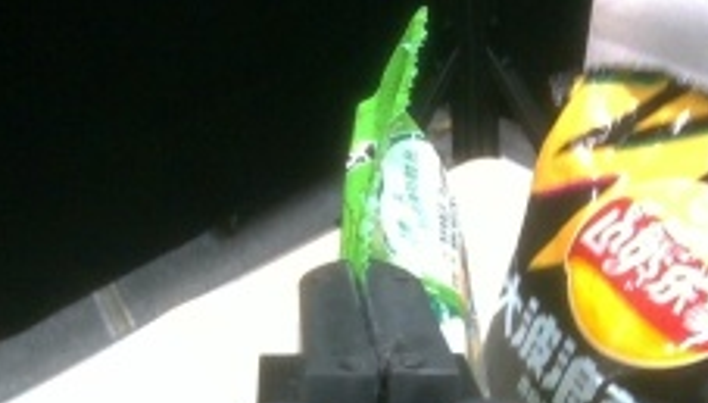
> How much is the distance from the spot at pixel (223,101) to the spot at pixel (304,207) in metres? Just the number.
0.33
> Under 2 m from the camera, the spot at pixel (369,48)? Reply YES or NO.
YES
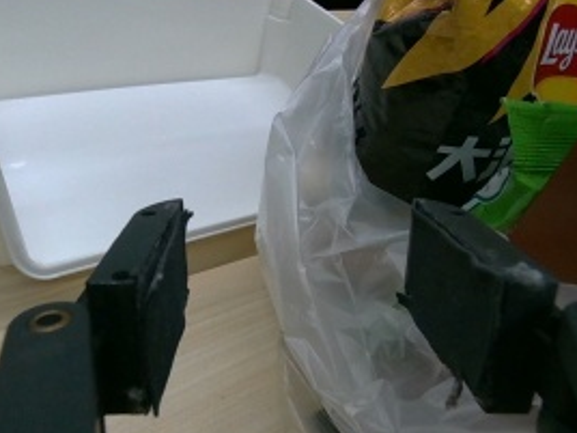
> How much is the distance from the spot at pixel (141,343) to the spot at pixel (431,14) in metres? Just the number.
0.13
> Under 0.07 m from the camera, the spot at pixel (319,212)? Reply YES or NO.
NO
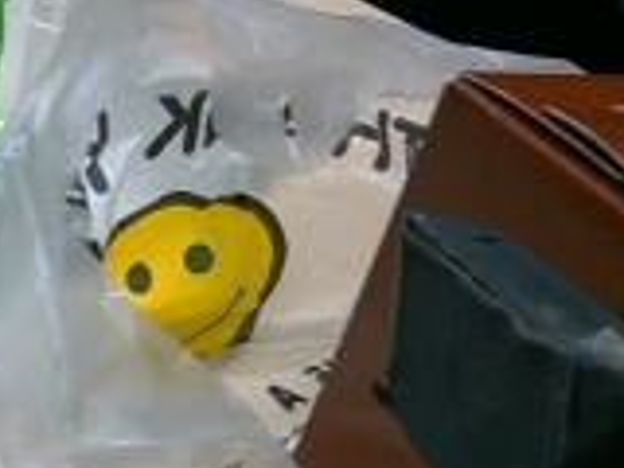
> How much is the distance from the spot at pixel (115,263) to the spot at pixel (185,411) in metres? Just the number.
0.13
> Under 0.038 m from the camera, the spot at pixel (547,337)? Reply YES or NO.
NO
